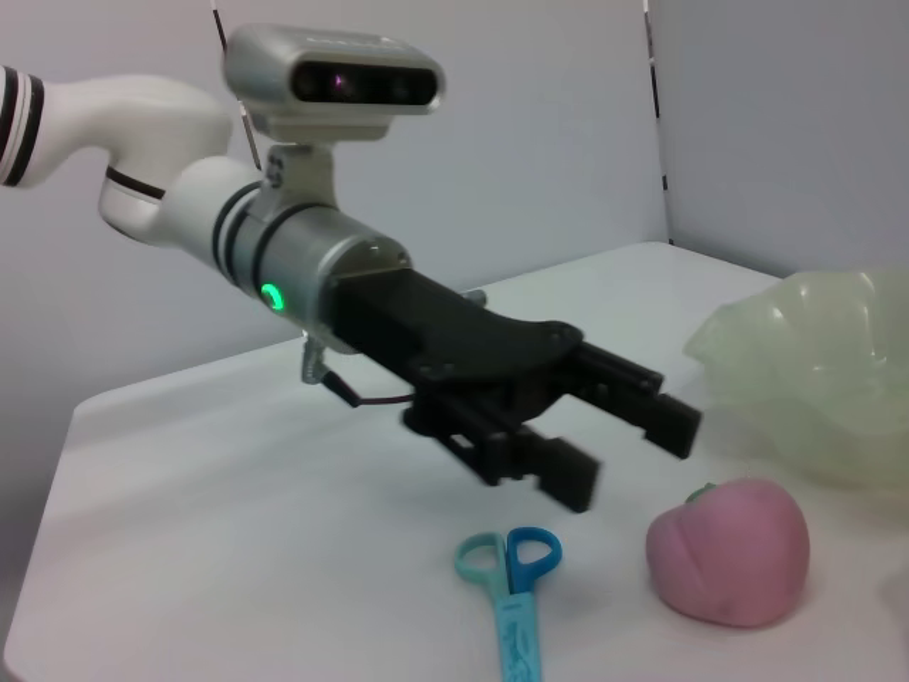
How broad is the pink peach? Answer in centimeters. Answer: Approximately 6.5 centimetres
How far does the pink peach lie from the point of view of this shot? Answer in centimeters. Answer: Approximately 34.2 centimetres
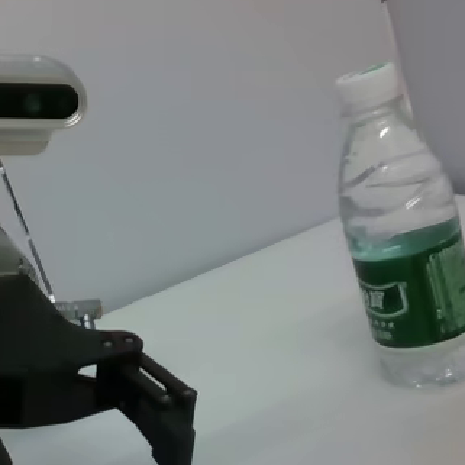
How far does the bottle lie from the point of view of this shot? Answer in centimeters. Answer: Approximately 46.6 centimetres
